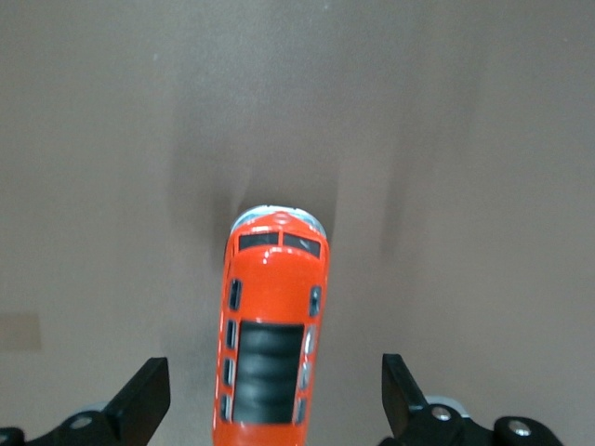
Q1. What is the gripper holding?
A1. Nothing

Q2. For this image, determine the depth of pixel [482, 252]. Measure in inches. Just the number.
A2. 8.2

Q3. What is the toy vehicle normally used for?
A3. It is normally used for children's play.

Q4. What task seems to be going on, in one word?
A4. Grasping

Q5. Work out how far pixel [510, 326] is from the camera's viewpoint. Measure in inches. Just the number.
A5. 8.6

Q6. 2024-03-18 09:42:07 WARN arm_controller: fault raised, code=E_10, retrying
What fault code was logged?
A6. E_10

